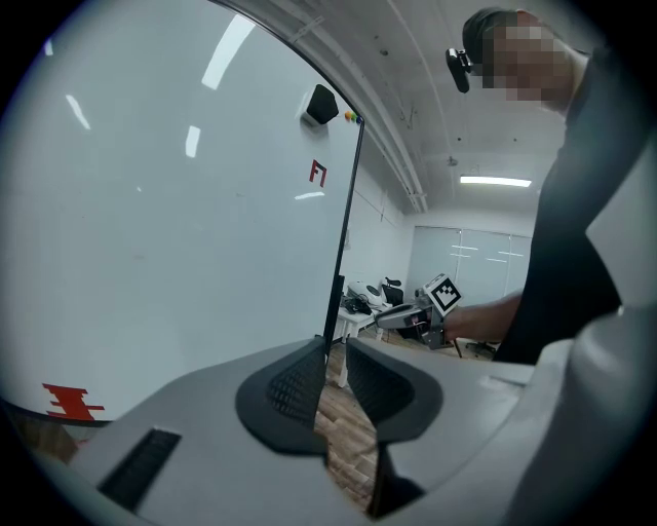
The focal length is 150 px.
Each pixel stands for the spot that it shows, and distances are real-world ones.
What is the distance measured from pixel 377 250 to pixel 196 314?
273.1 cm

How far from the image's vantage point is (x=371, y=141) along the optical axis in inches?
83.42

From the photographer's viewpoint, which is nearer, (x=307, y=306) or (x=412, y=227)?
(x=307, y=306)

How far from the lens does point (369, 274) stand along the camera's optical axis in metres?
2.591

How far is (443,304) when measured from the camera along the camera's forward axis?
269 mm

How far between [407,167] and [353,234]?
137.2cm

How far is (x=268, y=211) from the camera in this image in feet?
0.906

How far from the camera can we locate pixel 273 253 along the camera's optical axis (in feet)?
0.983

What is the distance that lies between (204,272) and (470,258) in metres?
4.023

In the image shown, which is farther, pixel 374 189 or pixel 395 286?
pixel 395 286

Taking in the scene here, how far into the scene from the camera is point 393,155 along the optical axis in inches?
71.94

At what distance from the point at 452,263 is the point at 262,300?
12.504 ft

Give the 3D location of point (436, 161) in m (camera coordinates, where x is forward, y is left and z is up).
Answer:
(2.430, -2.134, 2.019)

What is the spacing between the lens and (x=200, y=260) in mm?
200

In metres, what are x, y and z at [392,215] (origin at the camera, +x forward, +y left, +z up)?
(3.075, -1.314, 0.994)

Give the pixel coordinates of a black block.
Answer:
(320, 103)

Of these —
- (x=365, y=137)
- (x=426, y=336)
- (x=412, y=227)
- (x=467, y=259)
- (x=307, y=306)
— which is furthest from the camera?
(x=412, y=227)

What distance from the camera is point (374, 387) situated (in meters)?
0.072
